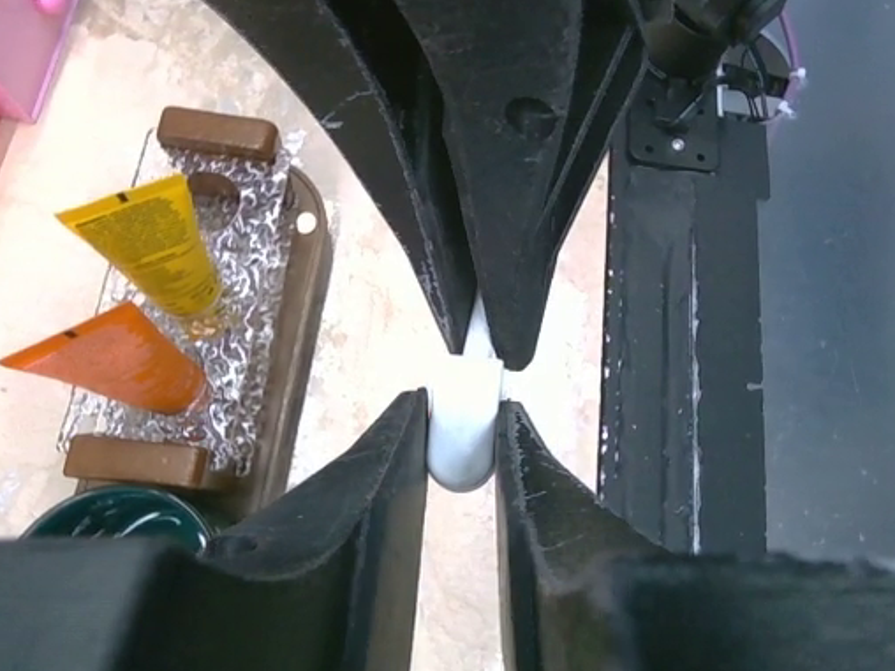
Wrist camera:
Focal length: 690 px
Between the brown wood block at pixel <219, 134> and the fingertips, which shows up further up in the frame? the brown wood block at pixel <219, 134>
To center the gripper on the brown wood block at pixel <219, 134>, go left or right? left
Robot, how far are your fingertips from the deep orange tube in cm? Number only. 17.9
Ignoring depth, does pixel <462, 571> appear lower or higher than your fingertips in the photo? lower
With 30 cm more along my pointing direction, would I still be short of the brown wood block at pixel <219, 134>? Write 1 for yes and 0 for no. 0
